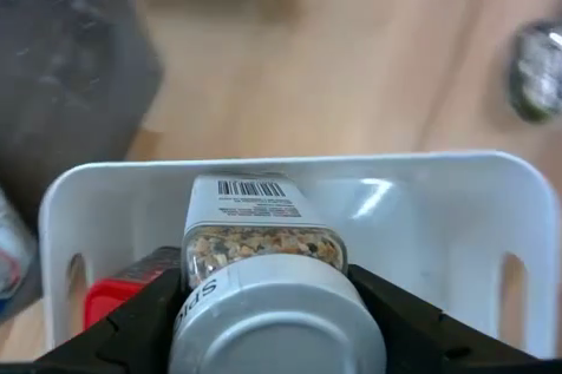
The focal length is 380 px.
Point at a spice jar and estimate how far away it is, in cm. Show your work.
Pixel: (254, 218)
Endpoints: (185, 233), (319, 218)
Apparent size = √((319 − 185)² + (233 − 218)²) = 135 px
Physical size ≈ 3.6 cm
Distance from the camera = focal length × physical size / apparent size = 380 × 3.6 / 135 = 10.1 cm
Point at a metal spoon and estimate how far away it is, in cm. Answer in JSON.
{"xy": [548, 60], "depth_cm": 18.0}
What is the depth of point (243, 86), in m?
0.222
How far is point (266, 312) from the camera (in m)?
0.071
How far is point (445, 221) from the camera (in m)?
0.210
